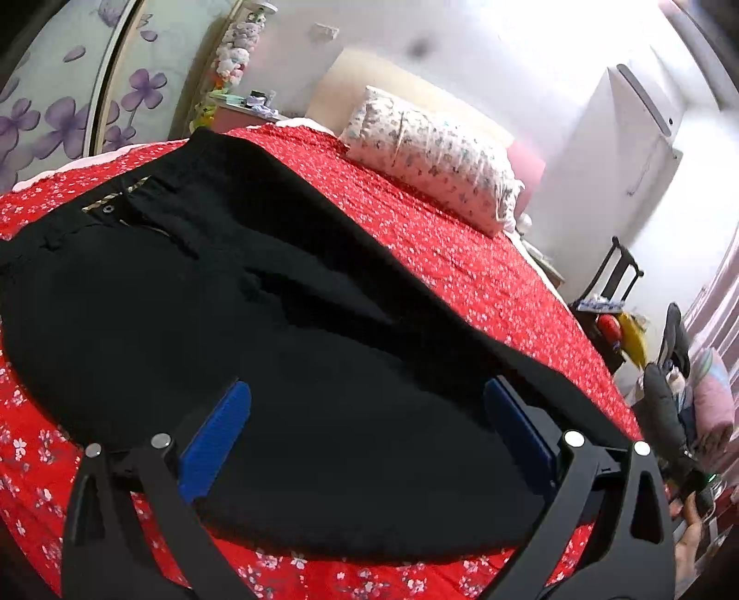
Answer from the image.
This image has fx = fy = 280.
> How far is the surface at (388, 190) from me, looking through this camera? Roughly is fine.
I'd estimate 0.8 meters.
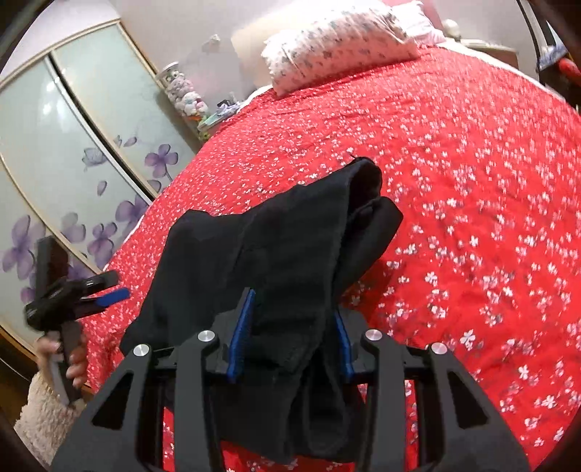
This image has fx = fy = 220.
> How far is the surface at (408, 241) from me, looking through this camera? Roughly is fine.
I'd estimate 0.2 meters.
